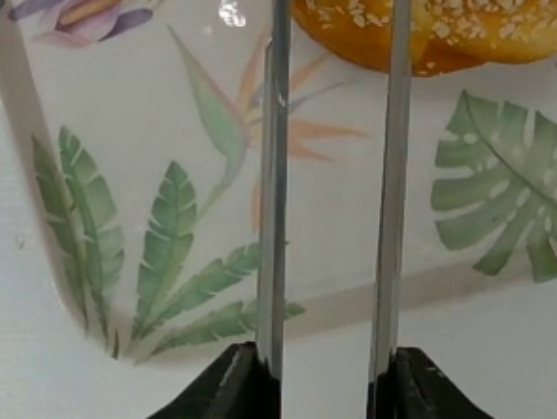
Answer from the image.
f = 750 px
- camera depth of point column 389, row 182: 29.3 cm.
- camera depth of point column 331, row 106: 28.2 cm.
- camera depth of point column 461, row 153: 29.6 cm.
- camera depth of point column 321, row 170: 28.8 cm.
- camera depth of point column 289, row 278: 29.5 cm.
- camera depth of point column 382, row 199: 29.4 cm.
- point column 112, row 338 distance from viewpoint: 29.0 cm.
